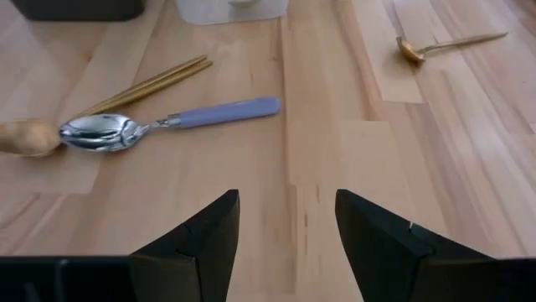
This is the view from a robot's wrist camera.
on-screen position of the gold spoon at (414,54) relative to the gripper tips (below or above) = above
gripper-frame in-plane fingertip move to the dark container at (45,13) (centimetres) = left by 23.6, up by 9.3
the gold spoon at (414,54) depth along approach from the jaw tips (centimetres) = 20.3
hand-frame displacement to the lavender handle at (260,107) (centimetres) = left by 1.6, up by 1.1, forward by 13.3
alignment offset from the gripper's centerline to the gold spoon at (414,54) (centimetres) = right by 14.3, up by 5.4
